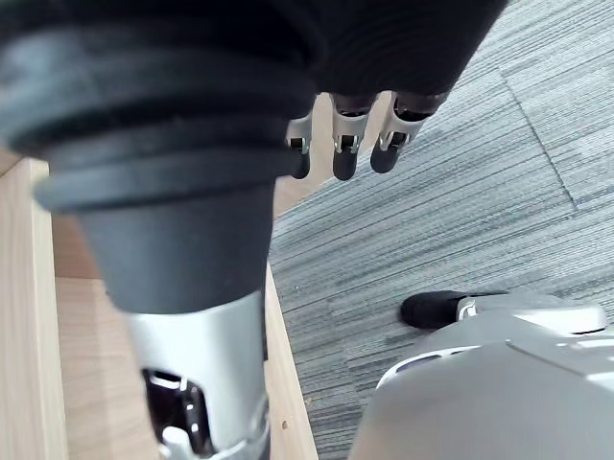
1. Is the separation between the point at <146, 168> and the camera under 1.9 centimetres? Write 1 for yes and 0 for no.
0
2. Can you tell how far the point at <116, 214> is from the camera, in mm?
I'd estimate 48 millimetres.
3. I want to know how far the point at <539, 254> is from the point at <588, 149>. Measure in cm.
Best guess: 20.3 centimetres.
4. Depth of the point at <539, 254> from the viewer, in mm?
That's 497 millimetres.
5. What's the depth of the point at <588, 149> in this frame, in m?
Around 0.493 metres.
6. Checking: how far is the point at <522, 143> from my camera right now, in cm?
It's 53.4 centimetres away.
